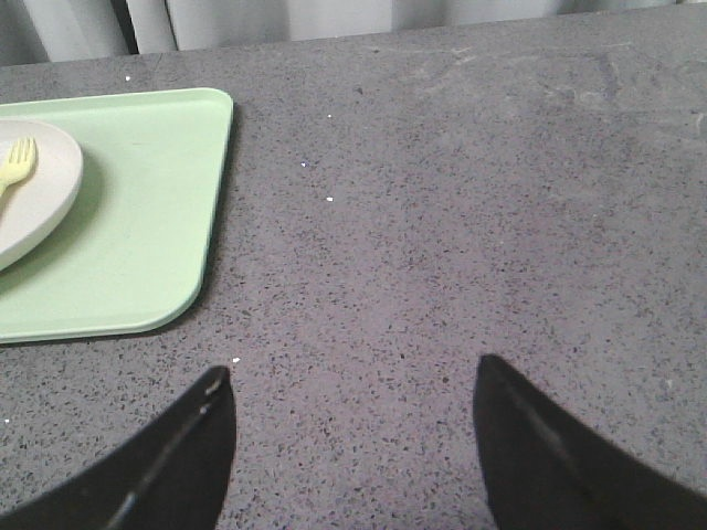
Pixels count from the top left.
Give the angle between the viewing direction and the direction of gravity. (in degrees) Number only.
42

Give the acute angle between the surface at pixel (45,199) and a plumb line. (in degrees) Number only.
87

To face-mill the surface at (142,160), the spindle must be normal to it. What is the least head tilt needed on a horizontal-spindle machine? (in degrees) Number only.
89

